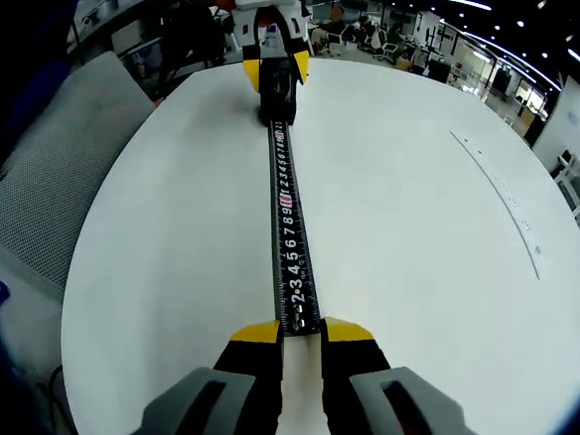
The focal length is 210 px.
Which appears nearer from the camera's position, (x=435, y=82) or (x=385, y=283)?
(x=385, y=283)

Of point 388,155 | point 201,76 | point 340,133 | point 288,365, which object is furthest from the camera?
point 201,76

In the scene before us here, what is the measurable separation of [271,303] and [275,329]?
0.046 m

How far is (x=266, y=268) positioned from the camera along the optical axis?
0.151 m

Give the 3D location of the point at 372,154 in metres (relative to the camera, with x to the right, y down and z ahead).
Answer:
(0.097, -0.075, 0.227)

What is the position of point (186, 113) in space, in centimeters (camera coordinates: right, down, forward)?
(-18.2, -18.2, 30.5)

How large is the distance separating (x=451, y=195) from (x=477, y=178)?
0.312 feet

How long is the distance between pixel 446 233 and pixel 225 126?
297 mm

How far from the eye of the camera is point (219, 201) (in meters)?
0.187

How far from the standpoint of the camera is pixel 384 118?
284 millimetres

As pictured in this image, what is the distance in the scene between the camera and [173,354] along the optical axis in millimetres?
110

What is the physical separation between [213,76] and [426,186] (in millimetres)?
539

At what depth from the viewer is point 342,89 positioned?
1.147 feet

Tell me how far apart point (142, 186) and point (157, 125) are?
162 millimetres

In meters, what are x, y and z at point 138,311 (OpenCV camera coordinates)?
(-0.124, 0.075, 0.126)

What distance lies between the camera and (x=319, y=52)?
145.80 inches

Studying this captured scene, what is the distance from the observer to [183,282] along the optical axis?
0.143m

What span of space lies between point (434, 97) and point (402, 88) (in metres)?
0.108

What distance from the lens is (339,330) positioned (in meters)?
0.089

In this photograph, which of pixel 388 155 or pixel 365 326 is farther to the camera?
pixel 388 155

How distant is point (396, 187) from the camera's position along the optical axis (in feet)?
0.647

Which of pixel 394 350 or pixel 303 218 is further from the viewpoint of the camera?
pixel 303 218

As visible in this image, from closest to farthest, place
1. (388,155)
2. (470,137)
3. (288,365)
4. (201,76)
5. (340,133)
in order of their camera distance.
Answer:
(288,365), (388,155), (340,133), (470,137), (201,76)
